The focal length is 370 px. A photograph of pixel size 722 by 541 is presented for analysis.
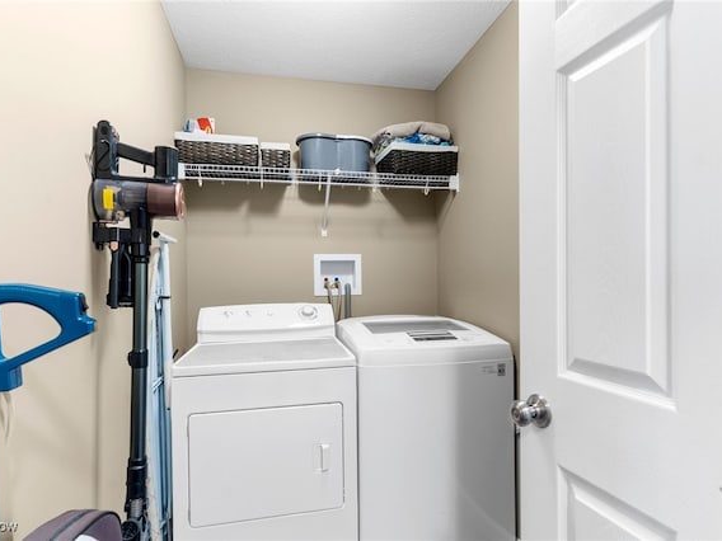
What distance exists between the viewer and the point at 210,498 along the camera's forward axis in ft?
4.40

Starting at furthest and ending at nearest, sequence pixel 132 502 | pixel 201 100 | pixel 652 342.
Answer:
pixel 201 100 > pixel 132 502 > pixel 652 342

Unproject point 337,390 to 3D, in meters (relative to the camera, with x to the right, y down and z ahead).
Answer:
(-0.10, 0.48, 1.46)

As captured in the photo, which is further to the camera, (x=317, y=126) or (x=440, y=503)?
(x=317, y=126)

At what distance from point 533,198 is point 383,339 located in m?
0.96

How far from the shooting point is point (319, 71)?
2.20 metres

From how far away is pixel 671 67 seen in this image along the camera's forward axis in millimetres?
597

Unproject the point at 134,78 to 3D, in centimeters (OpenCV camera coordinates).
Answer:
(-82, -69, 130)

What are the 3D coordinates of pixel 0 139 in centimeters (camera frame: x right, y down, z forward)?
(-69, -25, 69)

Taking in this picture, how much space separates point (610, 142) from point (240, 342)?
1614mm

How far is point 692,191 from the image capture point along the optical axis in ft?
1.88

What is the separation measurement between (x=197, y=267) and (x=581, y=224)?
1.99 metres

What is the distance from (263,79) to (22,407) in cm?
209

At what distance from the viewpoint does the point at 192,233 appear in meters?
2.14

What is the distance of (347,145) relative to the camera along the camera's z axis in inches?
81.6

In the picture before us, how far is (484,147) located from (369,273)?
0.99 m

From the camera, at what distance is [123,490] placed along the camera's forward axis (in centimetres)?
131

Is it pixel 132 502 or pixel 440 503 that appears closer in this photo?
pixel 132 502

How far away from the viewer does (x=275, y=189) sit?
7.29 feet

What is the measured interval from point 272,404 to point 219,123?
5.49ft

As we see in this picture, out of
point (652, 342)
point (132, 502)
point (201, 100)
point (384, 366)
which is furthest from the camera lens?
point (201, 100)

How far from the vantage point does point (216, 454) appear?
1.35 m

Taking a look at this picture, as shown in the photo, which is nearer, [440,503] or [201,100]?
[440,503]
